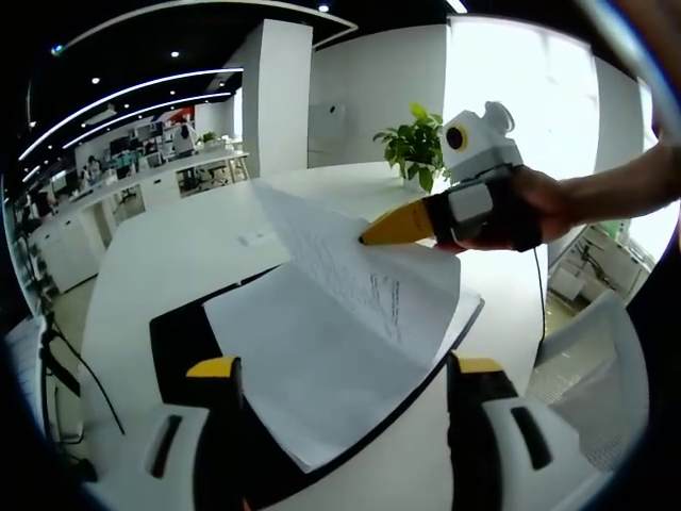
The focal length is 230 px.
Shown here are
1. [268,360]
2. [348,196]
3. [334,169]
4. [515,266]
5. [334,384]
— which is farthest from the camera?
[334,169]

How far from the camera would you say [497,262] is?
450 millimetres

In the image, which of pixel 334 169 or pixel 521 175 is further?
pixel 334 169

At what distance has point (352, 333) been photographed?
27.9 cm

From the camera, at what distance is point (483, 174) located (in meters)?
0.164

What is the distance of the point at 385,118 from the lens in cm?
244.2

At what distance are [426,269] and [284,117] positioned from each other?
9.729ft

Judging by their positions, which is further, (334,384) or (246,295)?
(246,295)

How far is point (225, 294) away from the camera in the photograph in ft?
1.088

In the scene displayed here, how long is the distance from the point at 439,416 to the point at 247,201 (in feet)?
2.535

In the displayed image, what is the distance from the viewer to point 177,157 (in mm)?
3083

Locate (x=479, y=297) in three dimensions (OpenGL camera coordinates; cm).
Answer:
(24.4, -7.5, -34.5)

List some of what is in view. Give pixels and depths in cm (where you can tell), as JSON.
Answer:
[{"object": "lifted page", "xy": [374, 282]}, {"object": "potted plant", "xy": [416, 154], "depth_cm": 76.5}]

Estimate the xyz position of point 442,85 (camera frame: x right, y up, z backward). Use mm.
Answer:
(1109, 1902, -1793)

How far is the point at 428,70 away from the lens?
5.895 ft

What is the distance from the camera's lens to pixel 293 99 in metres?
2.315

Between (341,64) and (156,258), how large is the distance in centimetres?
357.2

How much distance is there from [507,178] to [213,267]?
0.473m
